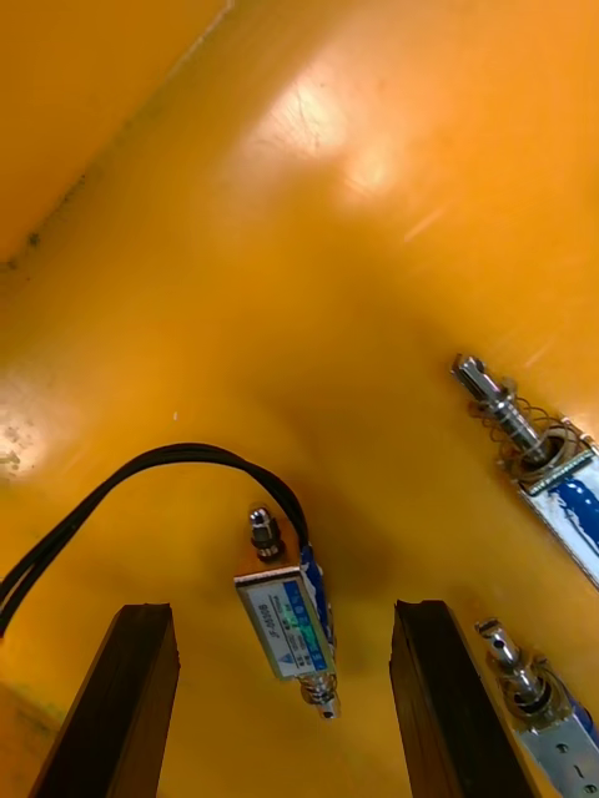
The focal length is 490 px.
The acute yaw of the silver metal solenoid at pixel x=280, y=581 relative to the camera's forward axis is 18 deg.
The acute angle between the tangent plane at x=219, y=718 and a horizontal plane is 0 deg.
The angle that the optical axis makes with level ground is 70 deg.
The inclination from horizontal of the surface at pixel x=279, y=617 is 4 deg.
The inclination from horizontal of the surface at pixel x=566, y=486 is 5 deg.
